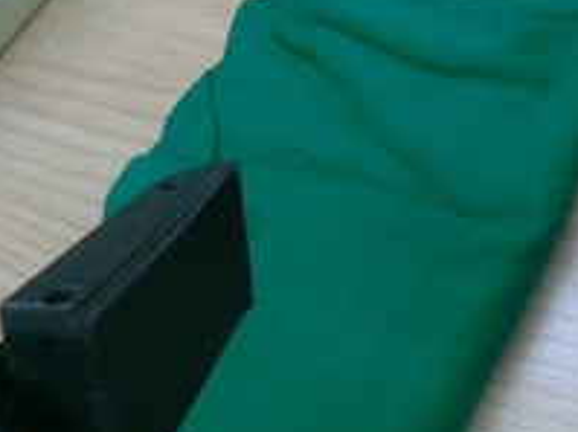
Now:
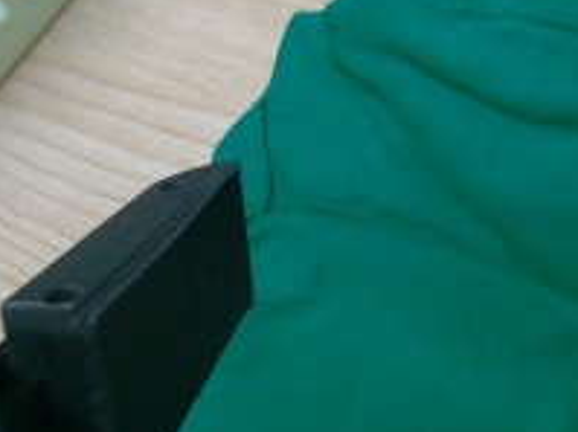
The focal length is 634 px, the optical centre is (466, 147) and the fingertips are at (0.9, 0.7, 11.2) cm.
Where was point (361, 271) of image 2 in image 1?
[292, 209]
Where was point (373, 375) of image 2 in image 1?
[300, 294]
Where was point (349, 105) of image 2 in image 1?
[286, 72]
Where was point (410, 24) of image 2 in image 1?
out of view
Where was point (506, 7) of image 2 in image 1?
out of view
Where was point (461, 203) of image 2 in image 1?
[381, 146]
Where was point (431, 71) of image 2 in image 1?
[357, 36]
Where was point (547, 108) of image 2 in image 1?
[457, 60]
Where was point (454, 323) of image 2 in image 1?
[372, 246]
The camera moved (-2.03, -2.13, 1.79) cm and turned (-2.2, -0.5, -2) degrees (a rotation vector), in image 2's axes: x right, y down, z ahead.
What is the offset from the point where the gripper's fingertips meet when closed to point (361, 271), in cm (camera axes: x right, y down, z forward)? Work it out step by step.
In image 1: (292, 209)
Lens distortion: small
Without the rotation = (292, 209) rotated by (2.2, 0.5, 2) degrees = (297, 178)
Parallax in y = 178 − 271 = -93 px
Pixels from centre = 178 − 147 = 31 px
Depth = (focal length × move down − pixels from centre × move ahead) / parallax = (634 × (-2.13) − 31 × 1.79) / (-93) = (-1350.42 − 55.49) / (-93) = -1405.91 / (-93) = 15.1 cm
Right of the camera = (x − centre x) × depth / focal length = (361 − 466) × 15.1 / 634 = -2.5 cm
Down from the camera = (y − centre y) × depth / focal length = (271 − 147) × 15.1 / 634 = 3.0 cm
Offset = (right, down, depth) − fingertips = (-2.5, 3.0, 15.1) − (0.9, 0.7, 11.2) = (-3.4, 2.3, 3.9) cm
Would closing now pinch that exact spot? no
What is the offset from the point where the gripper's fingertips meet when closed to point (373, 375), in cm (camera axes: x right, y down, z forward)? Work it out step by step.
In image 1: (300, 294)
Lens distortion: small
Without the rotation = (300, 294) rotated by (2.2, 0.5, 2) degrees = (303, 263)
Parallax in y = 263 − 375 = -112 px
Pixels from centre = 263 − 147 = 116 px
Depth = (focal length × move down − pixels from centre × move ahead) / parallax = (634 × (-2.13) − 116 × 1.79) / (-112) = (-1350.42 − 207.64) / (-112) = -1558.06 / (-112) = 13.9 cm
Right of the camera = (x − centre x) × depth / focal length = (373 − 466) × 13.9 / 634 = -2.0 cm
Down from the camera = (y − centre y) × depth / focal length = (375 − 147) × 13.9 / 634 = 5.0 cm
Offset = (right, down, depth) − fingertips = (-2.0, 5.0, 13.9) − (0.9, 0.7, 11.2) = (-2.9, 4.3, 2.7) cm
Would closing now pinch that exact spot? no
